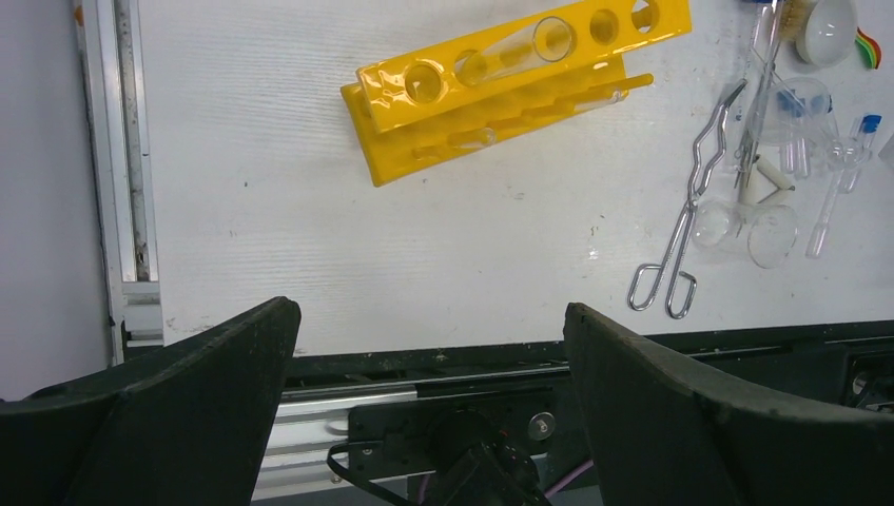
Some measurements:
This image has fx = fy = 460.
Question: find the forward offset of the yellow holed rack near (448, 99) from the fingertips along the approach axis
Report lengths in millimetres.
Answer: About 169 mm.

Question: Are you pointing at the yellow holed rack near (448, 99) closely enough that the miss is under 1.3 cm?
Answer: No.

